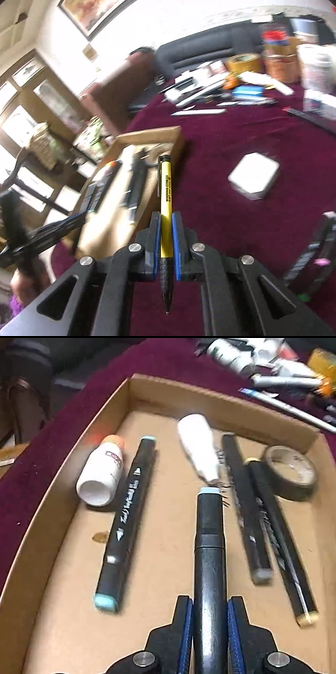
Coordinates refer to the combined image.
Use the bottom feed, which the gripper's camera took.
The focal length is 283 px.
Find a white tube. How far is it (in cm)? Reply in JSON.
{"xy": [201, 448], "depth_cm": 22.0}
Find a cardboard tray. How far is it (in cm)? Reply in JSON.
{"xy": [37, 517], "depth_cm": 13.6}
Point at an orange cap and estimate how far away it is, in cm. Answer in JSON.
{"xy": [113, 441], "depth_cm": 20.2}
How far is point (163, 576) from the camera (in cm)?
17.3
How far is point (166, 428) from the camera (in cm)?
25.5
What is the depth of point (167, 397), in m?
0.250
